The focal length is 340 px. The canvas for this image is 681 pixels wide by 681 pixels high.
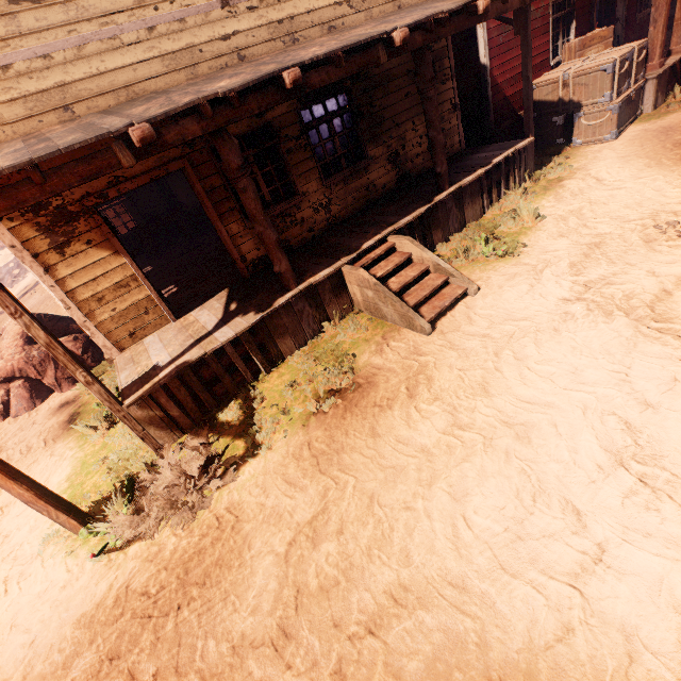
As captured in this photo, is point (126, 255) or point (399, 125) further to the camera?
point (399, 125)

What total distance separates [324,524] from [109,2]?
291 inches

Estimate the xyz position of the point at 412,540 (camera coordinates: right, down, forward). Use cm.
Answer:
(63, 176, 300)

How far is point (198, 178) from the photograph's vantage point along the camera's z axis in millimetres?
6016

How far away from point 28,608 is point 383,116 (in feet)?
33.1

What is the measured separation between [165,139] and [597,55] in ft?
38.0

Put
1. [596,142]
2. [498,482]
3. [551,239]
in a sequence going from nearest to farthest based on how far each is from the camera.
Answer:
[498,482]
[551,239]
[596,142]

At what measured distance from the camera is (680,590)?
220cm

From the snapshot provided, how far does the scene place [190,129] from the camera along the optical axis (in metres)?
4.02

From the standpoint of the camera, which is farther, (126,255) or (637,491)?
(126,255)

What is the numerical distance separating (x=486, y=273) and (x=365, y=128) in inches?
174

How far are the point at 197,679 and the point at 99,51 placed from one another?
7.50 metres

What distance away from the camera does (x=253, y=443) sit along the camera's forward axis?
181 inches

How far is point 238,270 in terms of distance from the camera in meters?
7.05

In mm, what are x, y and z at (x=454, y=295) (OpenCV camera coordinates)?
(1835, -725, 5461)

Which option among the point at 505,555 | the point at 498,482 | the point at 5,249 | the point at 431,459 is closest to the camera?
the point at 505,555

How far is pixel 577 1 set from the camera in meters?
10.7

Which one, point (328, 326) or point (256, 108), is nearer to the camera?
point (256, 108)

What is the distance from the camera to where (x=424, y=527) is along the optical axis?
3041mm

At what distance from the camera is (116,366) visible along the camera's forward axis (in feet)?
18.7

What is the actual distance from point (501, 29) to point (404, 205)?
6667 millimetres

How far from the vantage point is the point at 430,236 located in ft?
23.3

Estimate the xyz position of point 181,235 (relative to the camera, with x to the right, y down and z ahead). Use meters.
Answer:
(-6.27, -4.13, 13.41)
